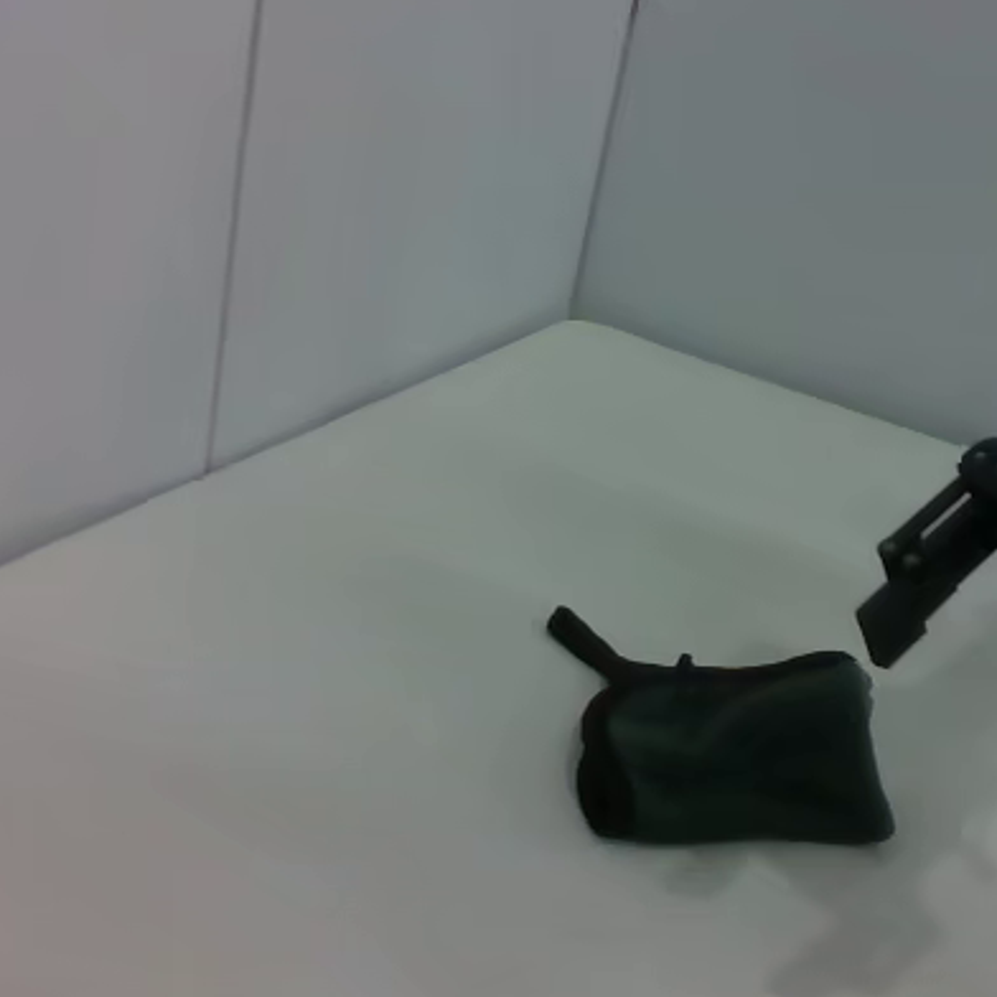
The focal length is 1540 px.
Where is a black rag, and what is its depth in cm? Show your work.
Position in the image: (736, 751)
Edge pixels: (581, 726), (868, 726)
Apparent size = 868 − 581 = 287 px
Actual size ≈ 10.1 cm
Distance from the camera = focal length × actual size ÷ apparent size = 1540 × 10.1 ÷ 287 = 54.2 cm
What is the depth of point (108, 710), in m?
0.509
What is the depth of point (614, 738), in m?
0.538
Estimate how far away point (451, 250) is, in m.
0.809
